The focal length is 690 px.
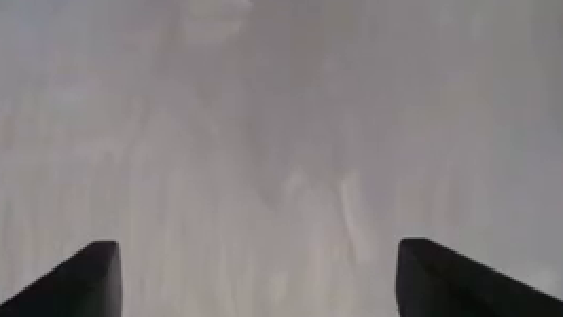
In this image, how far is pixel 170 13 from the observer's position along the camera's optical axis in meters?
0.28

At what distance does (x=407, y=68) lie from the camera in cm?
26.9

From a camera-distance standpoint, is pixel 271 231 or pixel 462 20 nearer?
pixel 271 231

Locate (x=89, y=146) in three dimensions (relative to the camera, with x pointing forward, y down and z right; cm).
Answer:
(24.7, -0.4, -7.1)

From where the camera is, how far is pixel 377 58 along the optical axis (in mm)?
271

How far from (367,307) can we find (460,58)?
4.18 inches

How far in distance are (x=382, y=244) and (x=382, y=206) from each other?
0.55 inches

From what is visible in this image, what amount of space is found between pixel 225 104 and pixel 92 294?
180mm

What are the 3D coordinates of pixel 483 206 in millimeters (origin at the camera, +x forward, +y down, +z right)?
(243, 16, 67)

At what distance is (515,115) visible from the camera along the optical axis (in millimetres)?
261

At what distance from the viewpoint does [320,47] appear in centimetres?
27.3

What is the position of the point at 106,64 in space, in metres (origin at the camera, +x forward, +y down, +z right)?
(0.266, -0.037, -0.069)

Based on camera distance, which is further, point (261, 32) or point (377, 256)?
point (261, 32)

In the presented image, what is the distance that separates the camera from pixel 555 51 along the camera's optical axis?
0.28 meters

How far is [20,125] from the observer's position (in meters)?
0.25

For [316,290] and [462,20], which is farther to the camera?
[462,20]

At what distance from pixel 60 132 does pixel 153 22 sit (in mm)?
61

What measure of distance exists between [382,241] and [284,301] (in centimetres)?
3.9

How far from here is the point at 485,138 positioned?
256 millimetres

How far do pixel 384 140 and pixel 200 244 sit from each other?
0.08 meters

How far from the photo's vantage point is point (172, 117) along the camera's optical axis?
255 mm
